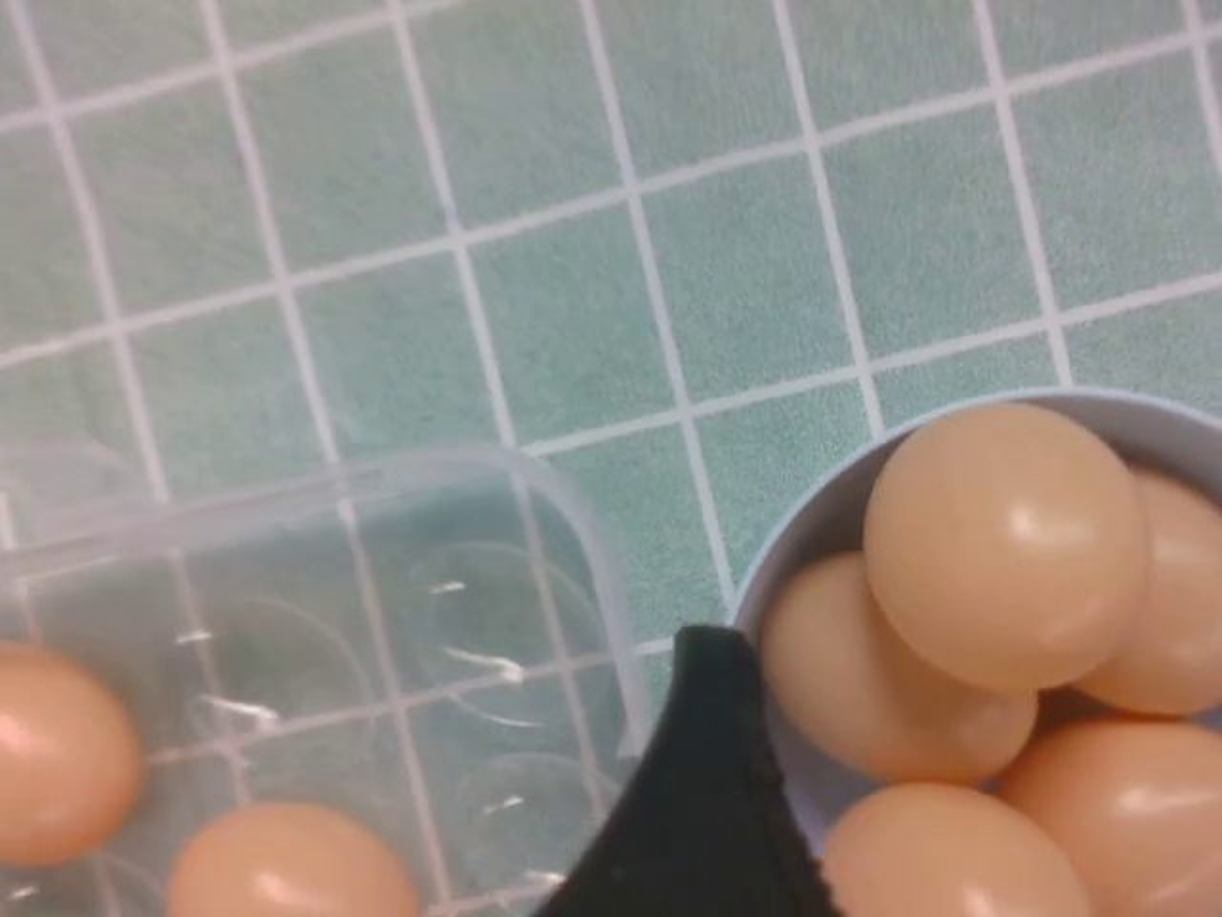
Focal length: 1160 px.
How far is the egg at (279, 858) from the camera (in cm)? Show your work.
True span ≈ 4.2 cm
Edge pixels: (178, 858), (396, 858)
Span in pixels = 396 - 178 = 218 px
Depth = focal length * true span / span in pixels = 1160 * 4.2 / 218 = 22.3 cm
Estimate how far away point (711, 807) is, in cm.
7.8
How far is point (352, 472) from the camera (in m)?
0.251
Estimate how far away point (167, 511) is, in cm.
25.7
